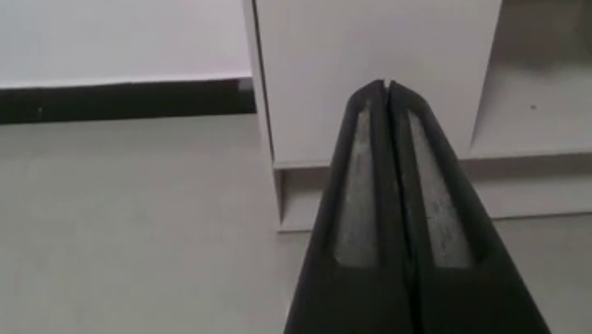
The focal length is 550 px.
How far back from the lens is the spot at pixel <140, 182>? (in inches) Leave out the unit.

33.9

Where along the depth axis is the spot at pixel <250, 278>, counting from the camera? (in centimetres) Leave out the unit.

74.7

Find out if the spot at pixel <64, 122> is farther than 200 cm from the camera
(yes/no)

no

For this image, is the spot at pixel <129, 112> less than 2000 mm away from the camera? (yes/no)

yes

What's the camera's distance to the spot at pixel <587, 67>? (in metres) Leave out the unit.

0.766

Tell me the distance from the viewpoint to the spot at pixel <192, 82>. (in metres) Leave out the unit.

0.893

